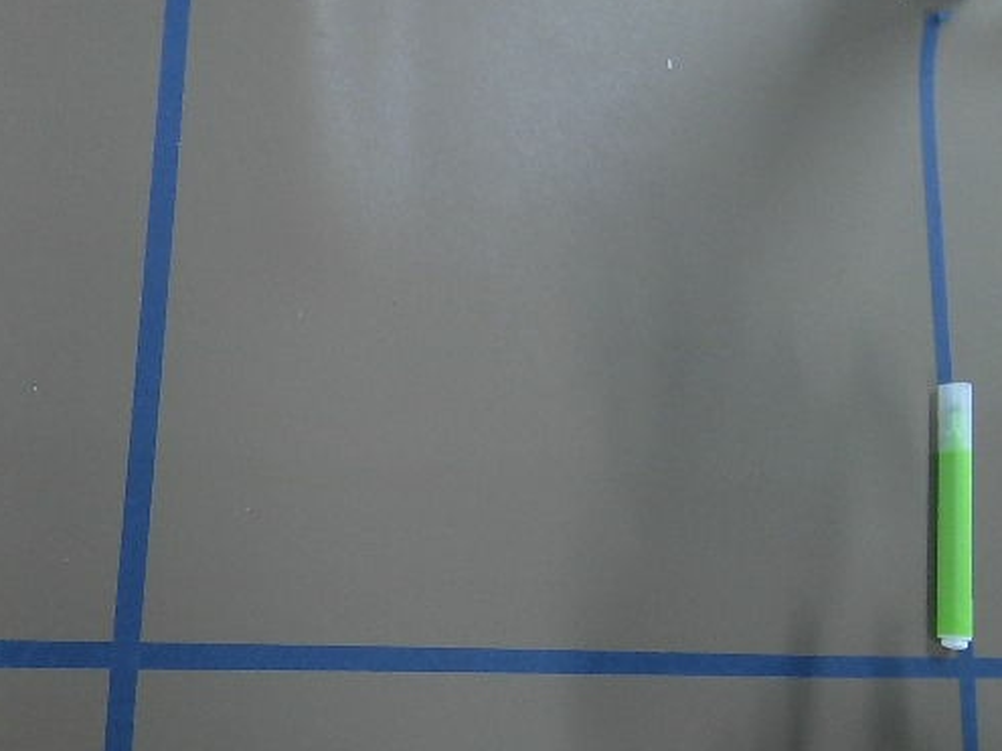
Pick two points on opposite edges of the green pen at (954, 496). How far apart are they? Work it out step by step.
Real span: about 13.4 cm
Edges: (954, 383), (954, 648)
Apparent span = 648 - 383 = 265 px
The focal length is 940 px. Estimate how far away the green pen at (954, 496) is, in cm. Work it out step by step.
Depth = focal length * real span / apparent span = 940 * 13.4 / 265 = 47.5 cm
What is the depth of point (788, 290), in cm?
47.1
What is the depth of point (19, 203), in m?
0.37
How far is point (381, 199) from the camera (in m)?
0.42
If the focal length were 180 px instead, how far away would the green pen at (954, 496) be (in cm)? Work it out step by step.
Depth = focal length * real span / apparent span = 180 * 13.4 / 265 = 9.1 cm
